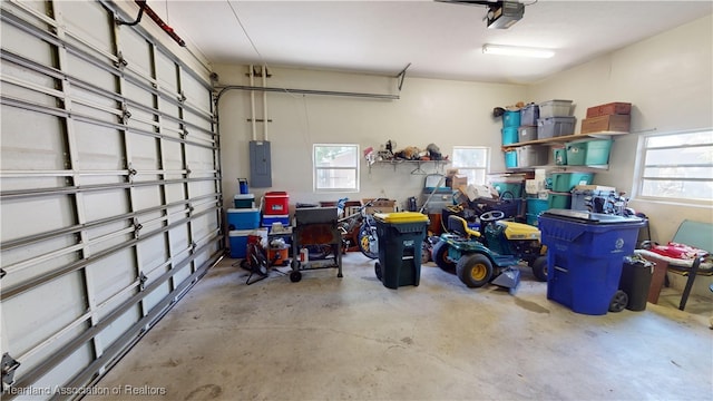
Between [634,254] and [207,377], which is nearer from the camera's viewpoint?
[207,377]

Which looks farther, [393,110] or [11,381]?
[393,110]

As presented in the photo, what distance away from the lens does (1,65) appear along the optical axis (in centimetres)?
137

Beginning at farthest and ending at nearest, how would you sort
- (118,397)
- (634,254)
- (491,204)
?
(491,204)
(634,254)
(118,397)

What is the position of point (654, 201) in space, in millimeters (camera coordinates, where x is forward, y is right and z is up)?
(3805, 4286, -8)

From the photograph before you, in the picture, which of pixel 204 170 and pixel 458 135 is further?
pixel 458 135

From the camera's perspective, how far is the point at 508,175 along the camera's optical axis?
562 centimetres

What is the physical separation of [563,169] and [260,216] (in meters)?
5.59

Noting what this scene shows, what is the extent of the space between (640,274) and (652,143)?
2.37m

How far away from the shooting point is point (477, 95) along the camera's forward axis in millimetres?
5824

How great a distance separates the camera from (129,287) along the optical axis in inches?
90.7

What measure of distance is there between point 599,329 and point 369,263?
113 inches

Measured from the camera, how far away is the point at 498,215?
12.7 feet

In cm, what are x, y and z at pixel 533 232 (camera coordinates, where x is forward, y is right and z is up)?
(361, 241, -43)

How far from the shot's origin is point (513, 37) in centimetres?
381

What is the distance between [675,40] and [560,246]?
3382 mm

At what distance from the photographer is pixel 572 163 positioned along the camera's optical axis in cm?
452

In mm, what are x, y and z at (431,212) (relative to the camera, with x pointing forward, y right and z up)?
(5406, 1537, -239)

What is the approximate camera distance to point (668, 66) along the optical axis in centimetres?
359

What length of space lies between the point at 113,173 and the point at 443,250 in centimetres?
389

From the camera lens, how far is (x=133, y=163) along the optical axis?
244 cm

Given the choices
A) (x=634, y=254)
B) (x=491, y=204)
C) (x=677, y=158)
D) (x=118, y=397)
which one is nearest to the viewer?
(x=118, y=397)

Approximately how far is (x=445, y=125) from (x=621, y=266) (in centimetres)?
391
